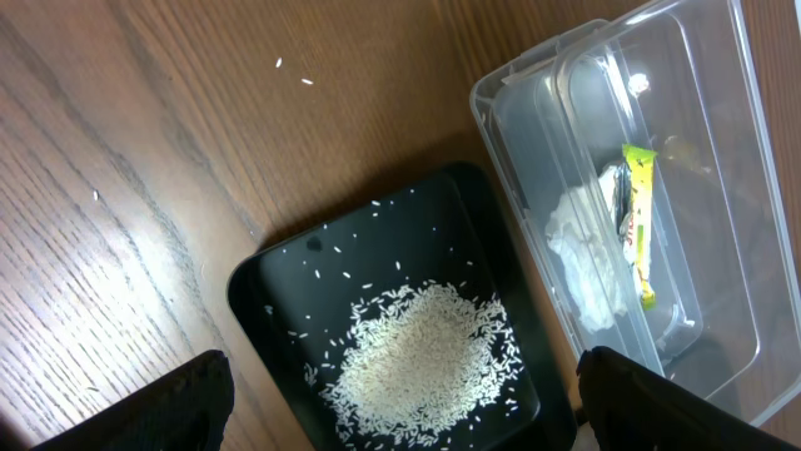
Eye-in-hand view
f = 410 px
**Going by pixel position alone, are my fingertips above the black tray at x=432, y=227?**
Nope.

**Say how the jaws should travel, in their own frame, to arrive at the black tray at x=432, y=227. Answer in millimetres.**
right: 23, then down: 69, then forward: 216

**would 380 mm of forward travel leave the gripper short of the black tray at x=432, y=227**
Nope.

